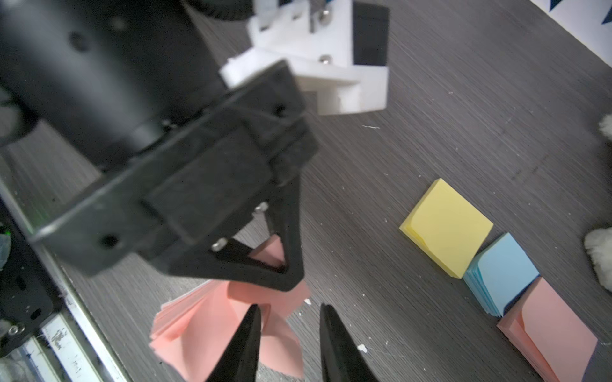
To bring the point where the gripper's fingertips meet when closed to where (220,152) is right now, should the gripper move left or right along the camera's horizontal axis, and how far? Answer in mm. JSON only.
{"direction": "left", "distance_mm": 18}

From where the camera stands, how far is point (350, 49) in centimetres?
9.5

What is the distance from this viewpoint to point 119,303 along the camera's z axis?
9.01 inches

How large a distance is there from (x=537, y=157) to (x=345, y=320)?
1.022 feet

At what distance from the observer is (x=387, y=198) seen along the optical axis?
0.26 m

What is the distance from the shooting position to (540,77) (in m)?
0.30

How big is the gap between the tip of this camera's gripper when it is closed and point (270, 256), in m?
0.03

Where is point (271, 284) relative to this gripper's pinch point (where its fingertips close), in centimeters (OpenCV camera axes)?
(-1.3, -0.5, 2.0)

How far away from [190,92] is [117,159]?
0.091 feet

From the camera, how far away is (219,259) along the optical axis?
89 millimetres

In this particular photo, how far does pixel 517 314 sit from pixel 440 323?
78mm

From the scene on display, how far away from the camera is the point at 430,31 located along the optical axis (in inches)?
12.13

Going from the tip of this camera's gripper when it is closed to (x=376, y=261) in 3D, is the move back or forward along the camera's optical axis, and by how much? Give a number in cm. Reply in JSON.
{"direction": "forward", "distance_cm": 14.8}

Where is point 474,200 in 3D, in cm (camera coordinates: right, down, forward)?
(21.9, 0.8, 26.0)

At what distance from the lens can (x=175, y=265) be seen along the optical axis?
7.5 centimetres

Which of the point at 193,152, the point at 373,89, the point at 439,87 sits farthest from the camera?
the point at 439,87

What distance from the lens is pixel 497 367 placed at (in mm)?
225

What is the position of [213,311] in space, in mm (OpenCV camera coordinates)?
(-41, 55, 108)

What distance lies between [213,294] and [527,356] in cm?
31.8

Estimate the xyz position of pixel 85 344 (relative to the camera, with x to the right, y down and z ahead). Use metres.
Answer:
(-0.220, 0.149, 0.224)

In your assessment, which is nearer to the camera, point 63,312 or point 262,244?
point 262,244

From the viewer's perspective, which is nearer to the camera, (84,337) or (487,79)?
(84,337)

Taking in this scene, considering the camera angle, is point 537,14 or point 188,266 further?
point 537,14

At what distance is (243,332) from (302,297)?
7.1 centimetres

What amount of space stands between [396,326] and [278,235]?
0.647 feet

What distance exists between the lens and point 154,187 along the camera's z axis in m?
0.04

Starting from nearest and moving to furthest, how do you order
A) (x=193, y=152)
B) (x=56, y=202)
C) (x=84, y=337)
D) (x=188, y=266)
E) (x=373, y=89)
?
1. (x=193, y=152)
2. (x=188, y=266)
3. (x=373, y=89)
4. (x=84, y=337)
5. (x=56, y=202)
